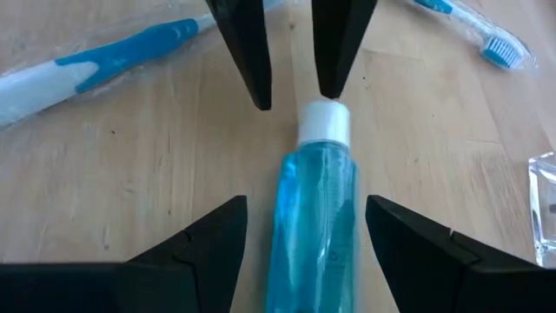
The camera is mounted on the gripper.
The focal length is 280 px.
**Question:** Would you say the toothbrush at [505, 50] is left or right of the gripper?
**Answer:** Right, no doubt.

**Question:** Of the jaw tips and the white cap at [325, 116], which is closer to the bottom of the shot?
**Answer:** The jaw tips are nearer the bottom of the shot than the white cap at [325, 116].

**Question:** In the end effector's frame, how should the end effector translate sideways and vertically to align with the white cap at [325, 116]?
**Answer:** Go 0.8 cm right and 3.1 cm up.

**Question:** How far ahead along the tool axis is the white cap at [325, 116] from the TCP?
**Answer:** 1.9 cm along the approach axis.

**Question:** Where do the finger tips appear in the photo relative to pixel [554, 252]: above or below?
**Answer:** In the photo, the finger tips are above pixel [554, 252].

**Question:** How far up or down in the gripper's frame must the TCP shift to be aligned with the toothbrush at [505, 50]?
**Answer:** It's 5.7 cm up.

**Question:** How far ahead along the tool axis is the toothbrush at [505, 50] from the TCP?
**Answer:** The toothbrush at [505, 50] is 11.9 cm ahead.

